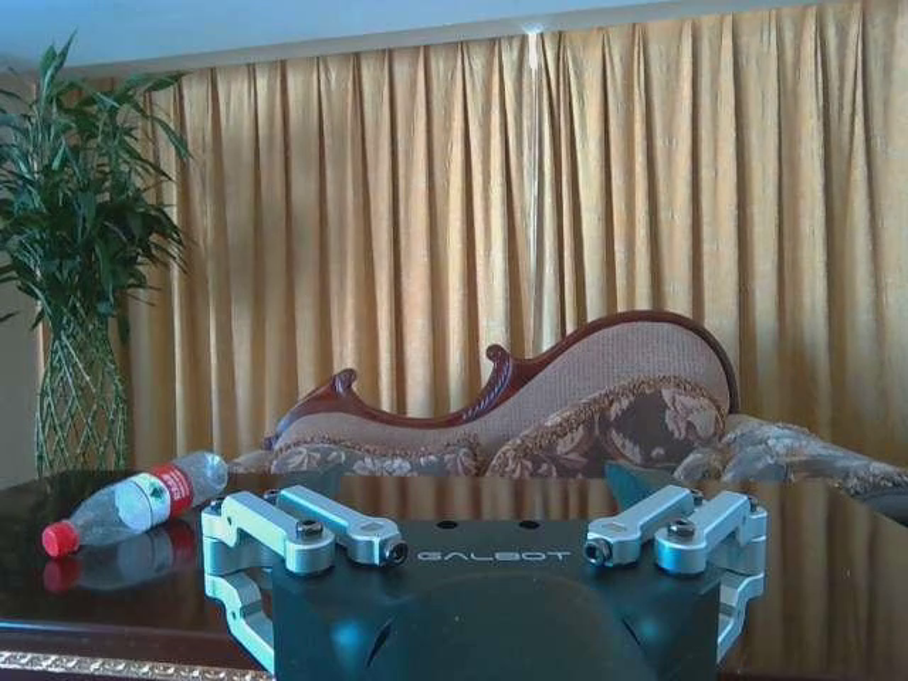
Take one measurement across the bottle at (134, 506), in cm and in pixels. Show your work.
Actual size ≈ 6.5 cm
Opposite edges: (123, 479), (145, 532)
Size in pixels = √((145 - 123)² + (532 - 479)²) = 57 px
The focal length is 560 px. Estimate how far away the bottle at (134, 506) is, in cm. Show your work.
Depth = focal length × actual size / size in pixels = 560 × 6.5 / 57 = 63.9 cm
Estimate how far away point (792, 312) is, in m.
2.381
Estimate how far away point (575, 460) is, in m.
1.660
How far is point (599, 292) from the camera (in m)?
2.501
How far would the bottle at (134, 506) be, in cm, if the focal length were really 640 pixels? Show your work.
Depth = focal length × actual size / size in pixels = 640 × 6.5 / 57 = 73.0 cm
